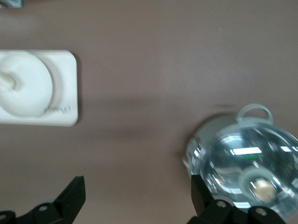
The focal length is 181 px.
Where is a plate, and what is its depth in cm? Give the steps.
Pixel: (28, 88)
Endpoints: (26, 52), (26, 116)
Size in the image = 116 - 52 = 64 px
True size ≈ 19.8 cm
Depth = focal length * true size / size in the image = 181 * 19.8 / 64 = 56.0 cm
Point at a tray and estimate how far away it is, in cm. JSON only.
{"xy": [65, 84], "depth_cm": 54.6}
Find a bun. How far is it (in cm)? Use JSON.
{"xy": [263, 190], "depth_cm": 34.1}
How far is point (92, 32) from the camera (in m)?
0.52
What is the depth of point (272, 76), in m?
0.48
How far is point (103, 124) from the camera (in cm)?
55.5
